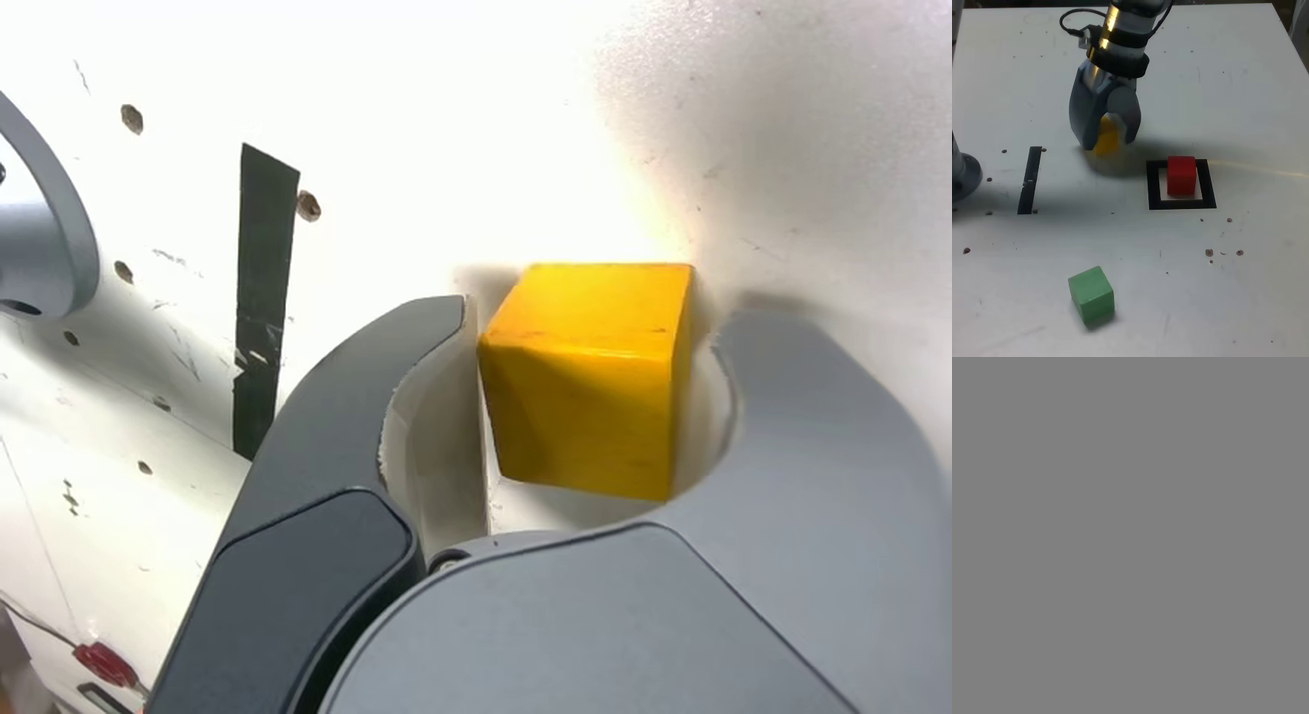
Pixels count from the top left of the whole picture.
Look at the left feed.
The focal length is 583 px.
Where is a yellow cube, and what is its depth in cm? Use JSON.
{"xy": [594, 377], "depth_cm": 11.5}
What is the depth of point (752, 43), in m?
0.110
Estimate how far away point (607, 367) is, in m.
0.113
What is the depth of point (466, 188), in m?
0.149
